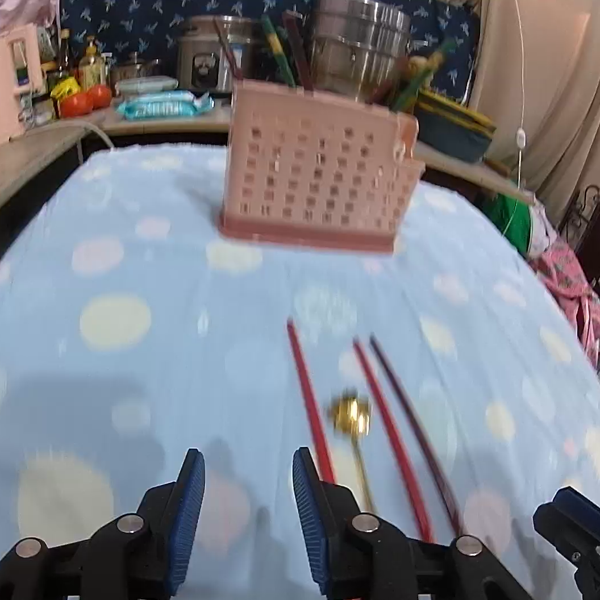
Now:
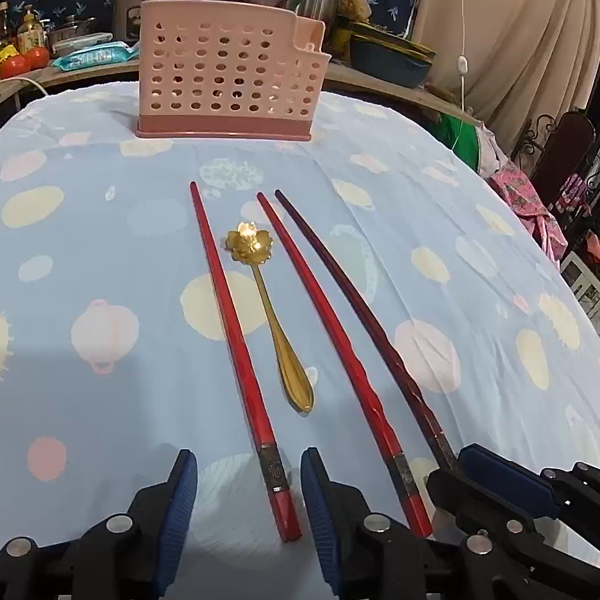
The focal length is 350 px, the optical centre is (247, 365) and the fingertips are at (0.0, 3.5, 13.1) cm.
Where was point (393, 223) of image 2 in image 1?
[471, 369]
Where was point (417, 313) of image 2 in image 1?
[485, 479]
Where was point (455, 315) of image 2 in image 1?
[515, 474]
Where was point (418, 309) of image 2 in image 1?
[486, 474]
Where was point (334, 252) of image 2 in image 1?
[423, 417]
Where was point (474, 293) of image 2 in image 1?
[532, 445]
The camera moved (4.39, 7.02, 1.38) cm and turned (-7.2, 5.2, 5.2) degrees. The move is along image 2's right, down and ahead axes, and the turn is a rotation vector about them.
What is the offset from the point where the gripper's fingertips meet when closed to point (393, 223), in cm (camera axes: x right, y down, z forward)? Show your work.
In image 1: (471, 369)
Lens distortion: too large to triangulate
Depth by eye: about 24.3 cm
Right of the camera: about 11.5 cm
Down from the camera: about -11.3 cm
From the fingertips = (right, down, depth) - fingertips = (11.5, -11.3, 24.3) - (0.0, 3.5, 13.1) = (11.5, -14.8, 11.2) cm
Between the fingers? no
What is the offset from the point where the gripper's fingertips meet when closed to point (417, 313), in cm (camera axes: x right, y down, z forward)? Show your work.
In image 1: (485, 479)
Lens distortion: too large to triangulate
Depth by eye: about 19.5 cm
Right of the camera: about 10.5 cm
Down from the camera: about -3.2 cm
From the fingertips = (right, down, depth) - fingertips = (10.5, -3.2, 19.5) - (0.0, 3.5, 13.1) = (10.5, -6.7, 6.4) cm
Between the fingers? no
